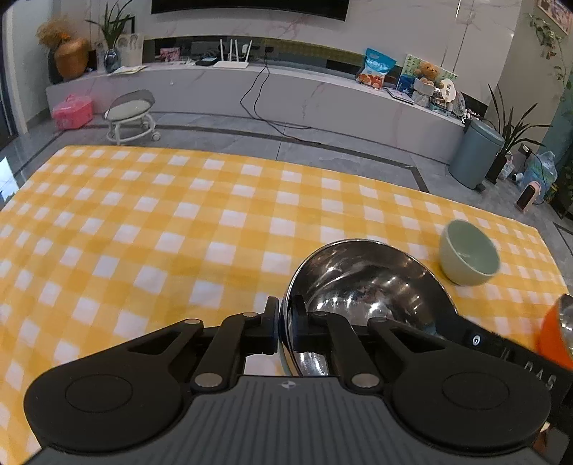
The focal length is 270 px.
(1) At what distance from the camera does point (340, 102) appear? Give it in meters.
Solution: 1.368 m
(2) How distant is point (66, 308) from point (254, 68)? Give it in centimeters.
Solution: 153.5 cm
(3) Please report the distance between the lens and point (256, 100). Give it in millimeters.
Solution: 1409 mm
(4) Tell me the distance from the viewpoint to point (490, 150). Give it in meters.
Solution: 1.162 m
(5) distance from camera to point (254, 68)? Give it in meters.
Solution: 1.313 m
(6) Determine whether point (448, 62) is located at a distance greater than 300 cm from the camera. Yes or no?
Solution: No
